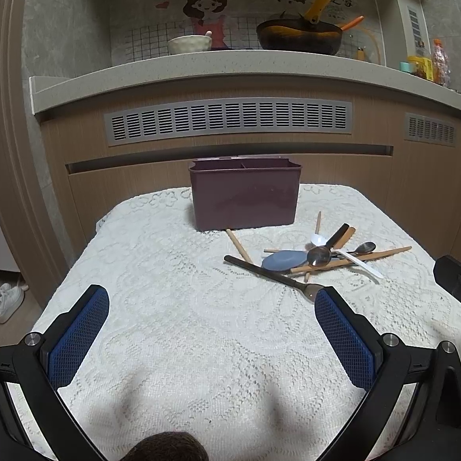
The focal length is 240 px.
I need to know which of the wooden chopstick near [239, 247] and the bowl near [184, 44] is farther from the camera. The bowl
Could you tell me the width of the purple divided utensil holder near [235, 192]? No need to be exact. 18 cm
